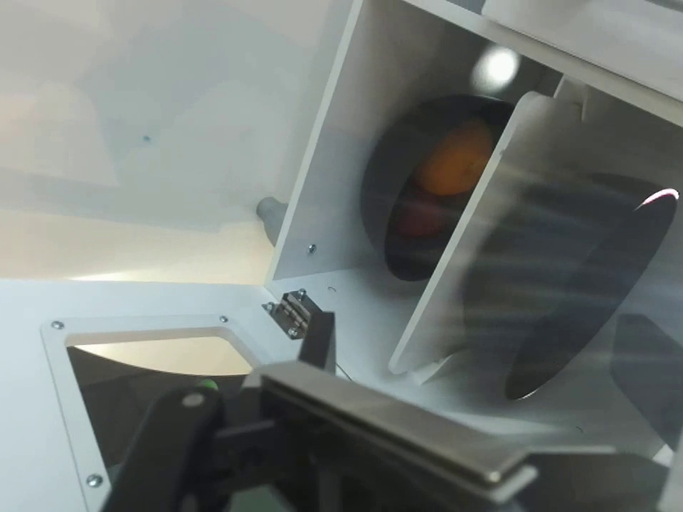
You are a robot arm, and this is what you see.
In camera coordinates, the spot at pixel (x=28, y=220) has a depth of 37 cm.
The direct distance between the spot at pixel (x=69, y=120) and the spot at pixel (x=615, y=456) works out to 36 cm.
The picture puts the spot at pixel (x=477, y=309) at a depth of 34 cm.
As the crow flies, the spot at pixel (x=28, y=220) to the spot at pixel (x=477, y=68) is 36 cm.
